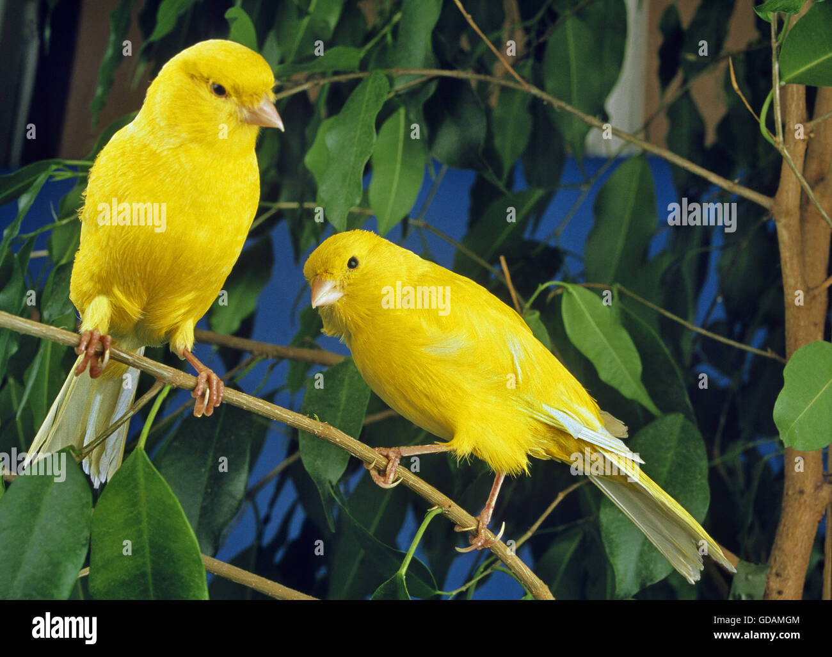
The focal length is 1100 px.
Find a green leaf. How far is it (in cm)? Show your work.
Pixel: (676, 479)
Opposite edges: (619, 597), (687, 421)
Span in pixels = √((687 − 619)² + (597 − 421)²) = 189 px
Actual span ≈ 5.4 cm
Depth = focal length × actual span / span in pixels = 1100 × 5.4 / 189 = 31.4 cm
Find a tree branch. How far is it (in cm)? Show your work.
Pixel: (563, 108)
Opposite edges: (277, 95), (770, 198)
Span in pixels = √((770 − 277)² + (198 − 95)²) = 504 px
Actual span ≈ 14.8 cm
Depth = focal length × actual span / span in pixels = 1100 × 14.8 / 504 = 32.3 cm
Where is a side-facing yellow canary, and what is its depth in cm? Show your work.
Pixel: (161, 236)
Opposite edges: (85, 470), (232, 43)
Span in pixels = √((232 − 85)² + (470 − 43)²) = 452 px
Actual span ≈ 11.9 cm
Depth = focal length × actual span / span in pixels = 1100 × 11.9 / 452 = 29.0 cm
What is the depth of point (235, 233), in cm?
29.5
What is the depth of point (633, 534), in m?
0.312
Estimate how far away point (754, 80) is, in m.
0.361
